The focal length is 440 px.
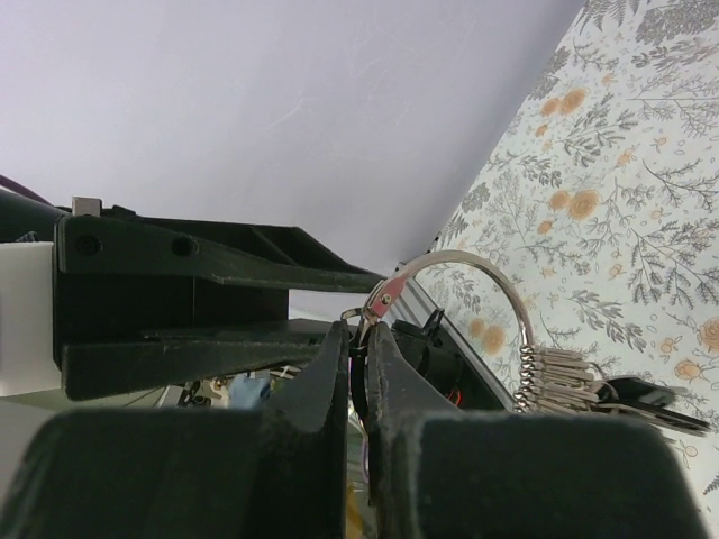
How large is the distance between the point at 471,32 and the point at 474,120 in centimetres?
14.2

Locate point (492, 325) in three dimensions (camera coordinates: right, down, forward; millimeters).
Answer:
(173, 68, 590)

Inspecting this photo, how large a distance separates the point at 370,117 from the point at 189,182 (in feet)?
1.046

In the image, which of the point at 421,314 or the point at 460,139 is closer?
the point at 421,314

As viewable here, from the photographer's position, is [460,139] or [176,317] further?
[460,139]

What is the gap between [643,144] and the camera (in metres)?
0.489

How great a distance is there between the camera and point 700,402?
35.4 centimetres

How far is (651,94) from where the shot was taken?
504 mm

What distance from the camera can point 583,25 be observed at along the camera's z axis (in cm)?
65.4

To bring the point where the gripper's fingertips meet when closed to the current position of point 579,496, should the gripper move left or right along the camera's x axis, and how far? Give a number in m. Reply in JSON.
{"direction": "right", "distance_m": 0.016}

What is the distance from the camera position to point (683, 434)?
0.356 m

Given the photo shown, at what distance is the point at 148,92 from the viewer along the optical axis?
25.55 inches

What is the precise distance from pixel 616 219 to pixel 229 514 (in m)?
0.543

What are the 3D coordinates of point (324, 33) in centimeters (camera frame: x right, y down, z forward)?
(-6.0, -37.1, 67.0)

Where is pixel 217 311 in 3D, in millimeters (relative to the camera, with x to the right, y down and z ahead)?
(-65, 17, 196)

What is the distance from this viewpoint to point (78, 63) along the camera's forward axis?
615 mm

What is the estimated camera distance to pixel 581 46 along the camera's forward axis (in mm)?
641

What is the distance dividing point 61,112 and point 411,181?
561 millimetres

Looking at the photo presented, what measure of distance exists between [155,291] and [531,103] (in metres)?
0.683

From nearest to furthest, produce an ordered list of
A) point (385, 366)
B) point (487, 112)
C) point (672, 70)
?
point (385, 366) → point (672, 70) → point (487, 112)

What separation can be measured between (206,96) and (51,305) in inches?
23.51

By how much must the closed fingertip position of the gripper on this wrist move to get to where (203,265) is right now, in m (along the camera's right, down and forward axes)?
(-0.060, -0.022, 0.017)

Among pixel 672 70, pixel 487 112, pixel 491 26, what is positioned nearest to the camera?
pixel 672 70

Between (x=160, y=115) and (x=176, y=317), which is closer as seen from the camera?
(x=176, y=317)

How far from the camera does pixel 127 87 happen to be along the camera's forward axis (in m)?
0.640

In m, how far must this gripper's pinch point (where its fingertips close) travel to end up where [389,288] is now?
0.021

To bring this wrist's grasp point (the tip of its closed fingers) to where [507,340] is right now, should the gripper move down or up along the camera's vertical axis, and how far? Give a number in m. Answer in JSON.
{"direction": "down", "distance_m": 0.066}
